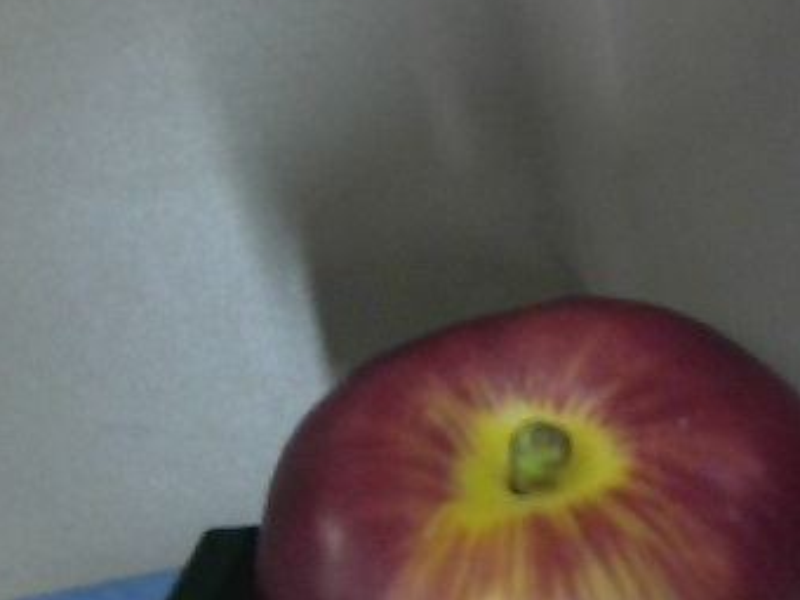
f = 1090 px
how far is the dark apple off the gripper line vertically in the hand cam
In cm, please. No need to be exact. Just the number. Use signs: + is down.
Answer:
-2
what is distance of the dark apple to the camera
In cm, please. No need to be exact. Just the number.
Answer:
12
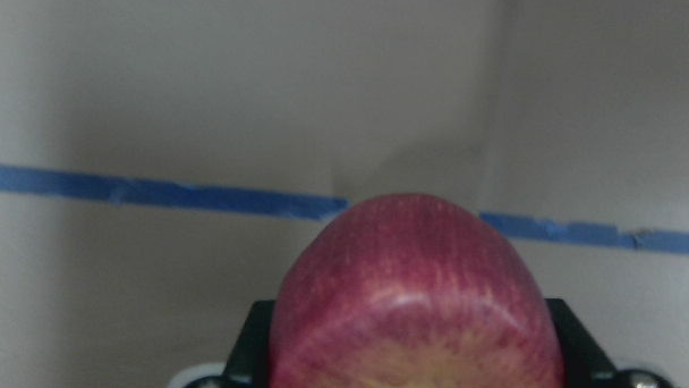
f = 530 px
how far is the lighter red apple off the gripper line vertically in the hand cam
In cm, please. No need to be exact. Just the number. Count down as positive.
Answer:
-2
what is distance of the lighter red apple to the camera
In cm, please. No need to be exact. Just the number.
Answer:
13
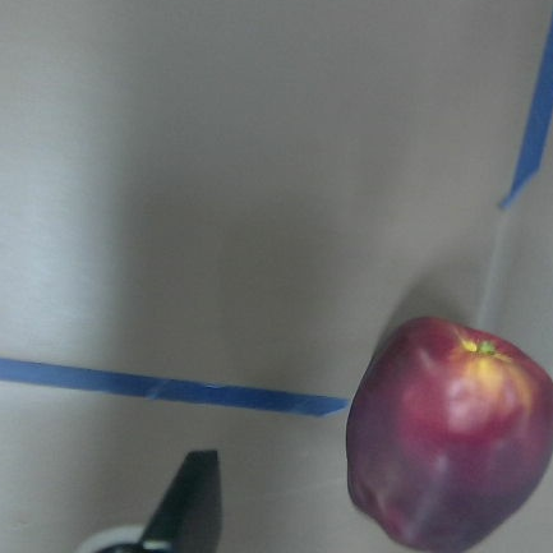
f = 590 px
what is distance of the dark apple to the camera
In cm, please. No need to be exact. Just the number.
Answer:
21
